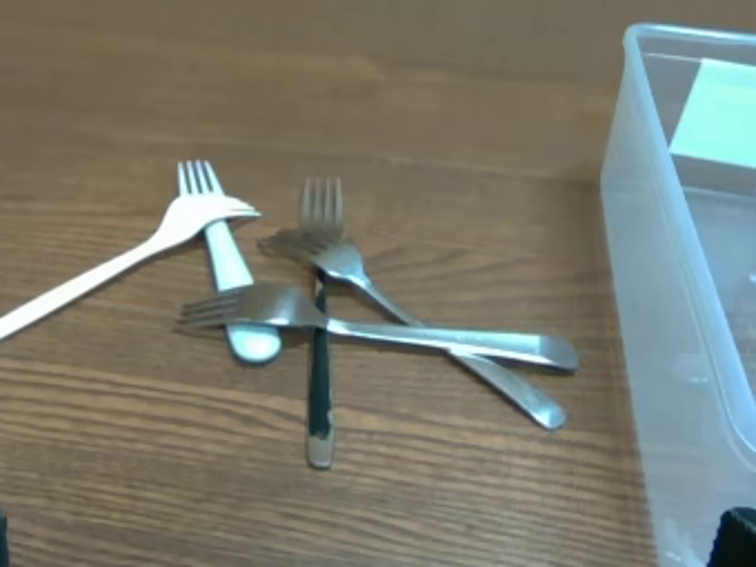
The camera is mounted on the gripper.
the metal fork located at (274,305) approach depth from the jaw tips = 22.0 centimeters
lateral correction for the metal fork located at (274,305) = Left
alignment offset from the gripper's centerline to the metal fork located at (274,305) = Left by 4.0 centimeters, down by 8.5 centimeters
